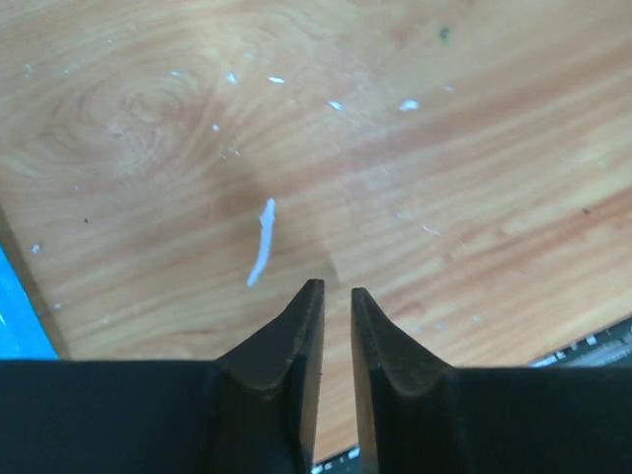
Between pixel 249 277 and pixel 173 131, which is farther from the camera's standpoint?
pixel 249 277

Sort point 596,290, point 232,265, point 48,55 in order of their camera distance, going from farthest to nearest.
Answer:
point 596,290
point 232,265
point 48,55

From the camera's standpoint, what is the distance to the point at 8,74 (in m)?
0.125

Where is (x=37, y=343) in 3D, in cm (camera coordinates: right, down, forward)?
(-9.4, 3.6, 14.7)

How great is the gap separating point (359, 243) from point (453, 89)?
65mm

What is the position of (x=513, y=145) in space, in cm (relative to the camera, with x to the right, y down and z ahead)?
(7.6, -3.5, 16.1)

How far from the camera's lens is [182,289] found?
15.6cm

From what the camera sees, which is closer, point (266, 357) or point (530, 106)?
point (266, 357)

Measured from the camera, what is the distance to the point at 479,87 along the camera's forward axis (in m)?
0.151

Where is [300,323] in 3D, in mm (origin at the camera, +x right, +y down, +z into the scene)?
(-4, 21, 103)

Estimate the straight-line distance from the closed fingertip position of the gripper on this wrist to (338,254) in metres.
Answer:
0.019

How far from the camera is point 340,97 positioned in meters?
0.143

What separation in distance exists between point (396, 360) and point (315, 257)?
3.30 inches

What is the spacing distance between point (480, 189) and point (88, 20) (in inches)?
5.60

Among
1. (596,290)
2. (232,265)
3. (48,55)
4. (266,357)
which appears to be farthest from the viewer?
(596,290)

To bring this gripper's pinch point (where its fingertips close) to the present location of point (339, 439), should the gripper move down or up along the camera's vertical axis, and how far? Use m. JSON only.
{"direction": "down", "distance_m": 0.073}

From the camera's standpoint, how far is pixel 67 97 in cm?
12.9

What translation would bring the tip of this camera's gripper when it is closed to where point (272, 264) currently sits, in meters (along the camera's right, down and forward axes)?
(-0.023, -0.010, 0.010)

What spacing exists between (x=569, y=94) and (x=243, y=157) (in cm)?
12.5

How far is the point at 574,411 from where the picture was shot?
3.1cm

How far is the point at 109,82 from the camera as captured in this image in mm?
130

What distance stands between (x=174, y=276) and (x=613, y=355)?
0.218 m

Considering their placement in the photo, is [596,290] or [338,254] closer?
[338,254]

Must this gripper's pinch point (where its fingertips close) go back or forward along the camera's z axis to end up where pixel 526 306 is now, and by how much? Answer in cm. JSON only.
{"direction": "forward", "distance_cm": 4.0}

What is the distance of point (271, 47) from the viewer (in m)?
0.135

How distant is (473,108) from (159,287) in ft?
0.429

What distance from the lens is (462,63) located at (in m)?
0.147
